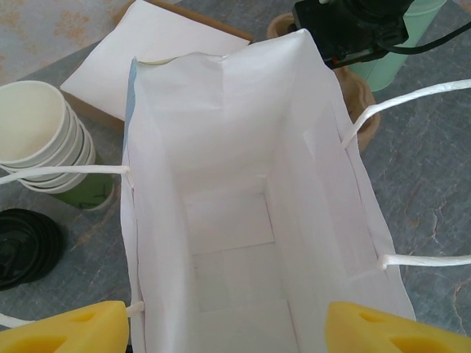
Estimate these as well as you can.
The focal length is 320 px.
(1) Would a small rightward step of the gripper, as seen by the wrist camera, shrink its side-to-side gap to the loose black lid?
A. yes B. no
Solution: B
(2) To retreat from the loose black lid, should a gripper at the image's centre head left or right in the picture?
A. right B. left
Solution: A
